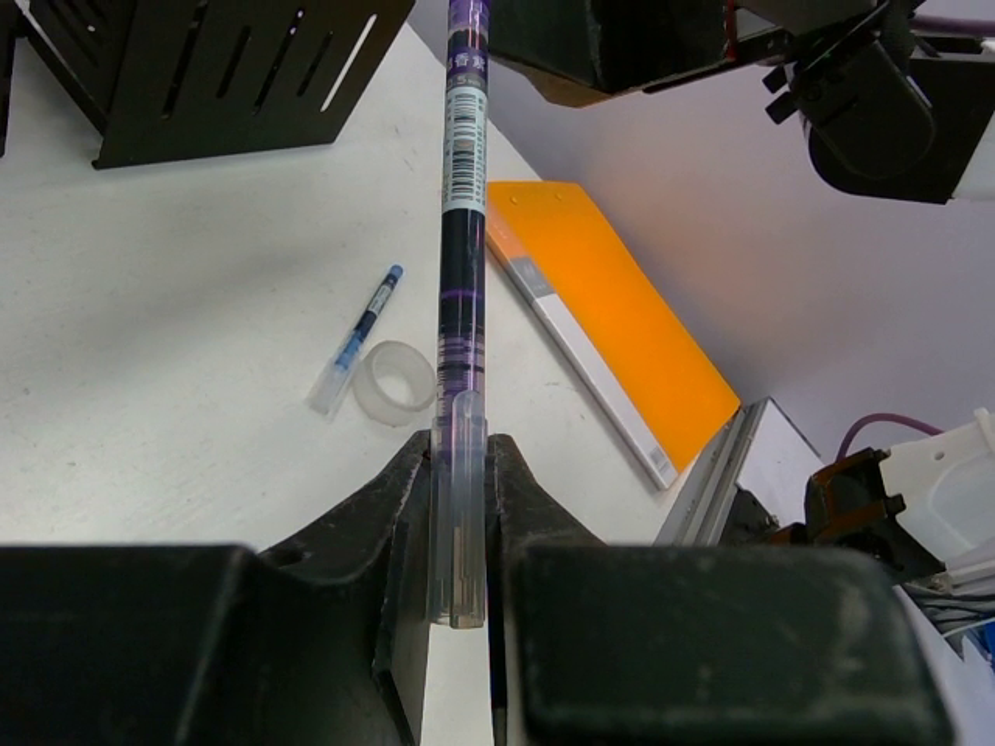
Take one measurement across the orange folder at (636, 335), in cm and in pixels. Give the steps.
True size ≈ 31.3 cm
Edge pixels: (524, 182), (710, 437)
Size in the image = √((710 - 524)² + (437 - 182)²) = 316 px
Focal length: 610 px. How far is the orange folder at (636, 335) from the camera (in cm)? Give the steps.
Depth = focal length × true size / size in the image = 610 × 31.3 / 316 = 60.4 cm
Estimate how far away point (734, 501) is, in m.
0.557
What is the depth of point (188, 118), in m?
0.353
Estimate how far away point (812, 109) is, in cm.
25.0
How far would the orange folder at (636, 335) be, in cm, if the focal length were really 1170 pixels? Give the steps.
Depth = focal length × true size / size in the image = 1170 × 31.3 / 316 = 115.9 cm
